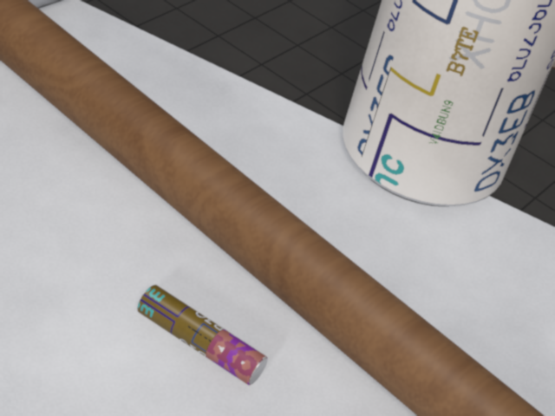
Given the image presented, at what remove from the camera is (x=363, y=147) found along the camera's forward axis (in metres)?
0.450

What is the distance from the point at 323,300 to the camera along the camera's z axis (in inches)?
14.84

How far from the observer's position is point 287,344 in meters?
0.387

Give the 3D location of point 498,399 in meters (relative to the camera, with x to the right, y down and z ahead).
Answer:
(0.065, 0.056, 0.353)

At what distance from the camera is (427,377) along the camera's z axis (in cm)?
35.9

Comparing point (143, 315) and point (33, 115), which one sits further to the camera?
point (33, 115)

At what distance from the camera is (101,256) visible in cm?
39.9

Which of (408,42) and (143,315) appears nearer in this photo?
(143,315)

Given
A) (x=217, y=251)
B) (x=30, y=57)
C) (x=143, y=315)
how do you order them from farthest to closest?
(x=30, y=57)
(x=217, y=251)
(x=143, y=315)

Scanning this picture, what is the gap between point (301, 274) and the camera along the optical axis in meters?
0.382

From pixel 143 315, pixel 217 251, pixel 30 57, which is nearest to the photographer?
pixel 143 315

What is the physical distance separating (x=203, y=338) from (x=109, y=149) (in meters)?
0.090

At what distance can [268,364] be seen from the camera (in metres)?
0.379

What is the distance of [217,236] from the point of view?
40.0 cm

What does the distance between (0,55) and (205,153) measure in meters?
0.098

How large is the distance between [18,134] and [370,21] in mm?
187

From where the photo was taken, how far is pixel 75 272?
39.1 centimetres

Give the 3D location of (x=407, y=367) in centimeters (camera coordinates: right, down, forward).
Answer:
(3.9, 4.8, 36.2)

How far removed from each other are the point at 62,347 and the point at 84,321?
0.53 inches

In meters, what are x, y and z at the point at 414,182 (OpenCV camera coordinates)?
(0.051, -0.009, 0.443)

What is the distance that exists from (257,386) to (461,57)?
0.131m

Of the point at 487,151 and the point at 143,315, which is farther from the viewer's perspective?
the point at 487,151

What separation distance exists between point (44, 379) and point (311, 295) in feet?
0.284
